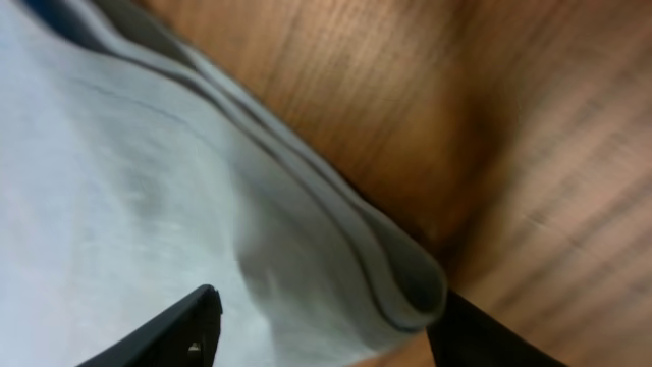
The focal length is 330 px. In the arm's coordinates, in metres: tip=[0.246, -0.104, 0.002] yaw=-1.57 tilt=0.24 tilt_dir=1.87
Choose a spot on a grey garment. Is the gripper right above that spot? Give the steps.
Grey garment: at (170, 195)
Where the gripper would land: (328, 283)
Offset right in the picture: about -0.053 m
Offset up in the picture: about 0.021 m
Picture right, in the arm's axes = (cos(yaw), sin(yaw)) = (cos(-1.57), sin(-1.57)) = (0.001, -1.000)
Picture up, in the arm's axes = (-sin(yaw), cos(yaw)) = (1.000, 0.001)
Move = offset right * picture right + offset up * picture up = -0.053 * (0.001, -1.000) + 0.021 * (1.000, 0.001) = (0.021, 0.053) m
New position = tip + move = (0.246, -0.104) + (0.021, 0.053) = (0.267, -0.051) m
Distance to move = sqrt(0.021^2 + 0.053^2) = 0.057 m
Lined up (within 0.02 m)? 0.057 >= 0.02, so no
